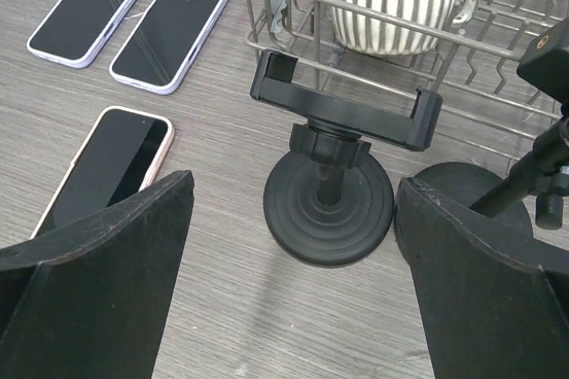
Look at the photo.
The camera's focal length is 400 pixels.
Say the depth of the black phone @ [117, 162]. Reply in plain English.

The black phone @ [117, 162] sits 0.362 m from the camera.

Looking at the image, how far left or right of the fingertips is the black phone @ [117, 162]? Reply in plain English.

The arm's lateral step to align the jaws with the black phone @ [117, 162] is 0.163 m to the left.

